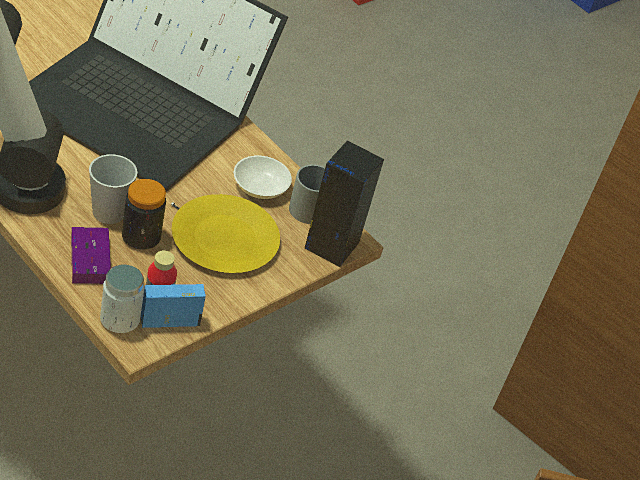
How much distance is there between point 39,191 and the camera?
2.180 meters

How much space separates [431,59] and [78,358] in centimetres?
153.3

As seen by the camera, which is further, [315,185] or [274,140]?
[274,140]

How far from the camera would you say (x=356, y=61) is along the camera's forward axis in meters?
3.797

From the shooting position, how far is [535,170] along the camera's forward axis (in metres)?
3.606

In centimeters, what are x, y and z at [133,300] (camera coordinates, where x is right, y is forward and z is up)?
(-28.1, 199.5, -9.1)

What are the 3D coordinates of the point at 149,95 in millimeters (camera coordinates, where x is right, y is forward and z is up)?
(-314, 2435, 266)

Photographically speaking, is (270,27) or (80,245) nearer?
(80,245)

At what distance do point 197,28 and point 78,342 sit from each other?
82.9 centimetres

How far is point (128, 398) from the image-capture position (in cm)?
281.8

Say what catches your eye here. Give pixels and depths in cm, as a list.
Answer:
- cup [110,186]: 213.1 cm
- mug [306,192]: 224.8 cm

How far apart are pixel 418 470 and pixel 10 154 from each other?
46.88 inches

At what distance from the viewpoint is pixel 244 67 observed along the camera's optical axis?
2408mm

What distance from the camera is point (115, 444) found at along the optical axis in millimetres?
2731

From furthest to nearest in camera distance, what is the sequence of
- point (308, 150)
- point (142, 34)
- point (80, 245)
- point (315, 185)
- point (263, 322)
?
1. point (308, 150)
2. point (263, 322)
3. point (142, 34)
4. point (315, 185)
5. point (80, 245)

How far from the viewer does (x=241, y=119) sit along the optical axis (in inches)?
95.52

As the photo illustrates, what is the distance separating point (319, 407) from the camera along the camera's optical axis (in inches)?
114.10

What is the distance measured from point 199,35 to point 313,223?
465 mm
